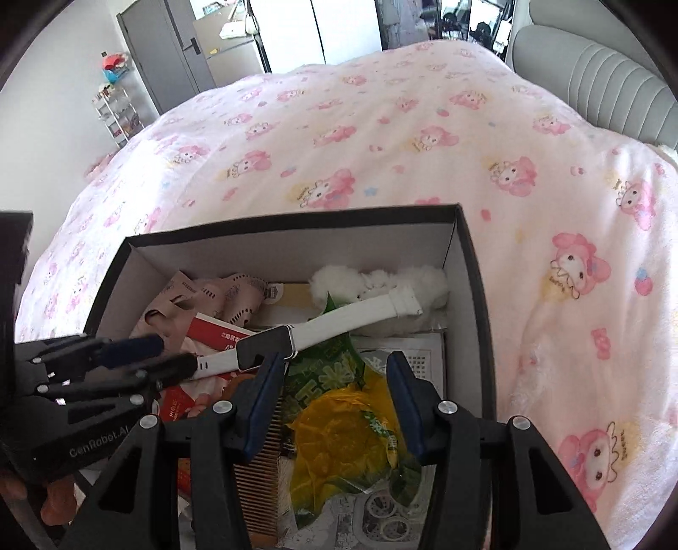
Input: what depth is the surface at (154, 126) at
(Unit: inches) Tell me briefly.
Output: The camera is separated from the surface at (154, 126) by 29.9in.
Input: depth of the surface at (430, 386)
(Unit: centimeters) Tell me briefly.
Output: Measured from the camera, the surface at (430, 386) is 8.7cm away.
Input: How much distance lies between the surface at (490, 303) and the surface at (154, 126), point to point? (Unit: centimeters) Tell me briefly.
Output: The surface at (154, 126) lies at a distance from the surface at (490, 303) of about 130.0cm.
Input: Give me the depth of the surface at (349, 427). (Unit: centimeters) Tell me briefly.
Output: Seen from the camera, the surface at (349, 427) lies at a depth of 11.1cm.
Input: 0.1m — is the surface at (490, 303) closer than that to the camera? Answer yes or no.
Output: No
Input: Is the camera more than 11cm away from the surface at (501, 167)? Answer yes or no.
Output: Yes
